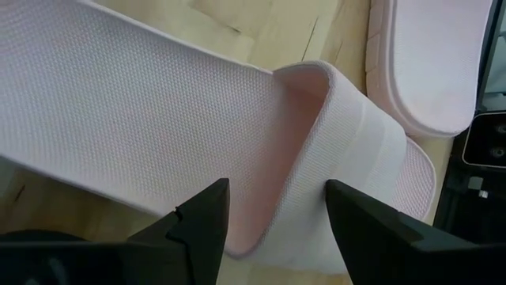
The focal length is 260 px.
**Question:** What distance is the pale pink slide @ (425, 32) from the robot's fingertips?
A: 28.2 cm
B: 15.4 cm
C: 8.4 cm
**Answer:** B: 15.4 cm

